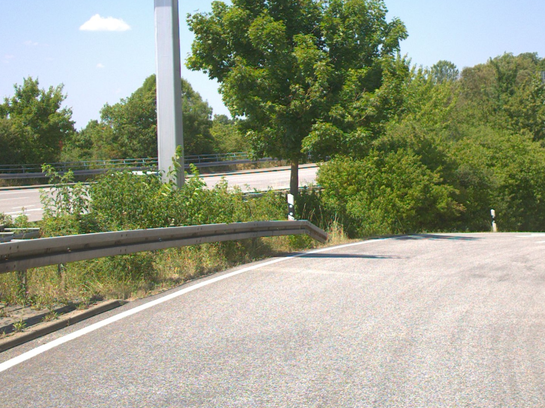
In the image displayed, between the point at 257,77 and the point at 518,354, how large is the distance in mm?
21700

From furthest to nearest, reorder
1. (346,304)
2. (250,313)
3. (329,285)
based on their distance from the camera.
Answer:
(329,285) > (346,304) > (250,313)

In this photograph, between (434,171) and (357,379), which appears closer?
(357,379)

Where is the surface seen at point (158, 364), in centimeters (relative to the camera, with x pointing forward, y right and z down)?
(1068, -93, 129)

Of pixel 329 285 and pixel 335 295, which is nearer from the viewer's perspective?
pixel 335 295

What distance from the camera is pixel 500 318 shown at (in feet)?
48.7

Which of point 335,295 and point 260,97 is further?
point 260,97

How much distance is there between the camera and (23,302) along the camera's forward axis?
46.6 feet

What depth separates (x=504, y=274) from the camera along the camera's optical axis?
21.7 metres

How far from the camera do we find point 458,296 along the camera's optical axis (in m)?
17.6

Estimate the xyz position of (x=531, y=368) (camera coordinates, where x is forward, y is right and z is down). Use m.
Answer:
(10.89, 2.15, 1.36)

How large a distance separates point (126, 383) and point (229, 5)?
26.2 metres

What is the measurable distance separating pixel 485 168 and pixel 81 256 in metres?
34.4

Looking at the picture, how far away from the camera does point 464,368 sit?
1089cm

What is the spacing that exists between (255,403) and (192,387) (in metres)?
0.81

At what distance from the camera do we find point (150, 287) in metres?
16.9

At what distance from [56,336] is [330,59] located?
2150 cm

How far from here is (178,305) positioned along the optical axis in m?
15.4

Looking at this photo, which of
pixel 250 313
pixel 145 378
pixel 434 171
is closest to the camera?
pixel 145 378

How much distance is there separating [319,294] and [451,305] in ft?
6.19

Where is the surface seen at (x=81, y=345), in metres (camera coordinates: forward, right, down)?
(11.62, -1.68, 1.24)

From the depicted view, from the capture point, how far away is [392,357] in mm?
11307

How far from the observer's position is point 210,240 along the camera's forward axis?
20814 millimetres
